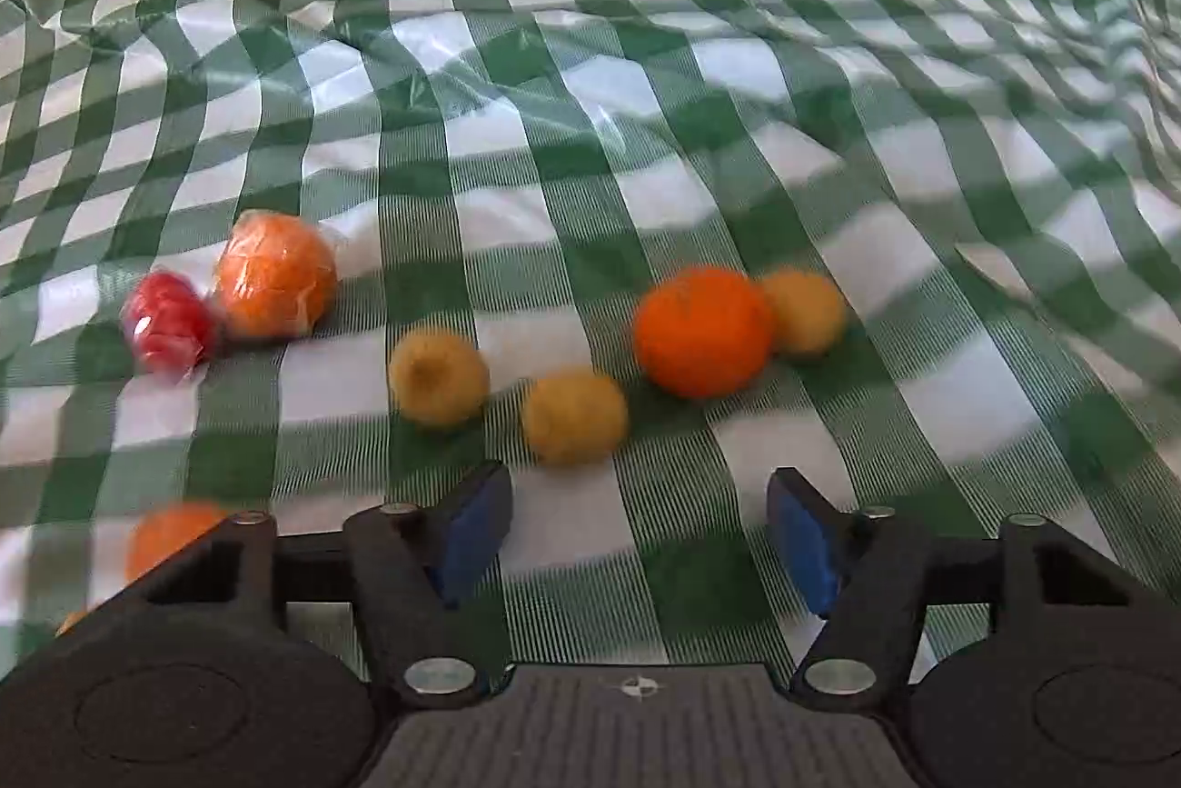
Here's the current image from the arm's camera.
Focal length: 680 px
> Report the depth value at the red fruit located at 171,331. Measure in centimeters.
About 16.9 centimeters.
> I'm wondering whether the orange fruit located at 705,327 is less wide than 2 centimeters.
No
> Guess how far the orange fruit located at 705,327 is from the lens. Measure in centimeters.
17.5 centimeters, roughly.
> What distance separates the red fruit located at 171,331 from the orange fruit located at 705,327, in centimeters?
15.8 centimeters
